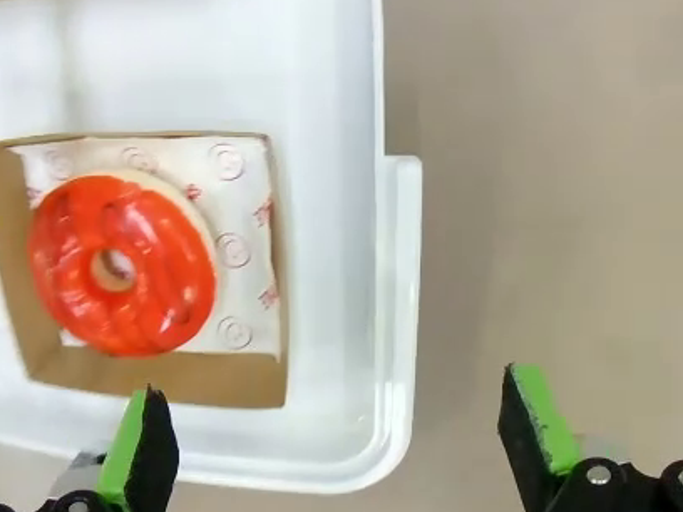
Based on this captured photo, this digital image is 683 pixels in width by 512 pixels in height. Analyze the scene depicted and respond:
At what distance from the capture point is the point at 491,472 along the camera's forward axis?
1.081 feet

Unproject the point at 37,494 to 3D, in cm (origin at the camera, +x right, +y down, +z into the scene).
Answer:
(-21.1, 17.5, 37.2)

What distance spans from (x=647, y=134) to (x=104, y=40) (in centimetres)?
25.1

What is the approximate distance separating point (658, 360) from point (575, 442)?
0.22m

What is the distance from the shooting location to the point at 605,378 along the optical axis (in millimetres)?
301

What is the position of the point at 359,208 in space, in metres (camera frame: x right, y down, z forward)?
(0.008, -0.021, 0.267)

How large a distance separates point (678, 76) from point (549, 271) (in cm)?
11.0

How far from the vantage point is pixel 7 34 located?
0.25 meters

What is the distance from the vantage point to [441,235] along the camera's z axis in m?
0.28

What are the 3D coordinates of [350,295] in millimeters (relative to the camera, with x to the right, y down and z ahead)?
(4, 18, 284)

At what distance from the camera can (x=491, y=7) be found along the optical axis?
0.23 metres

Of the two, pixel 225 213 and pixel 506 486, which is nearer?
pixel 225 213

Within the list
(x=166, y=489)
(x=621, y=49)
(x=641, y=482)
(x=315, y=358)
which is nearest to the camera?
(x=641, y=482)

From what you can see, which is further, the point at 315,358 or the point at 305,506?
the point at 305,506

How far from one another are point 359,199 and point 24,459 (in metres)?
0.29

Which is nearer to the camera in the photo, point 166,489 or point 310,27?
point 166,489

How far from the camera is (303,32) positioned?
0.788 ft

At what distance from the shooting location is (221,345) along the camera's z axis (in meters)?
0.30

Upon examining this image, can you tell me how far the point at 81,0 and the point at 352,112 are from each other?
0.13 metres

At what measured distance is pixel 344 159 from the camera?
260mm

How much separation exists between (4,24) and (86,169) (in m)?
0.08

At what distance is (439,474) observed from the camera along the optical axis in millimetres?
332

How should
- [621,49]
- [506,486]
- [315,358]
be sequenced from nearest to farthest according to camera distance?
[621,49] → [315,358] → [506,486]
